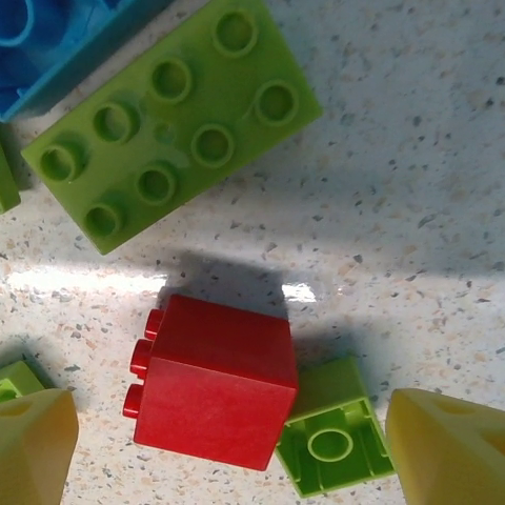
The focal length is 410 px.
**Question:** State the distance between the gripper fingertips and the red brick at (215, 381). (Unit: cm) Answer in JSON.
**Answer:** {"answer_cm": 1.3}

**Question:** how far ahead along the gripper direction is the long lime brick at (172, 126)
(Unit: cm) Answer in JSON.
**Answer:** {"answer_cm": 2.7}

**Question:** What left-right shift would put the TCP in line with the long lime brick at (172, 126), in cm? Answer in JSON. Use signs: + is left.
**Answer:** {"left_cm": 1.3}

